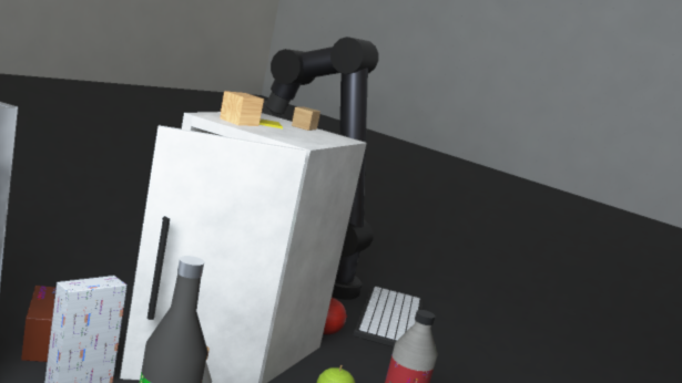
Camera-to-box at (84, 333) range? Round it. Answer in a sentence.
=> From where the picture was taken, the box at (84, 333) is about 1.0 m away.
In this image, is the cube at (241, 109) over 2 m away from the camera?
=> no
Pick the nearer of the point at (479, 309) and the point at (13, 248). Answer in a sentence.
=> Between the point at (479, 309) and the point at (13, 248), the one closer to the camera is the point at (13, 248).
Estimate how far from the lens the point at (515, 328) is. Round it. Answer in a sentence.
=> The camera sees the point at (515, 328) at a depth of 1.8 m.
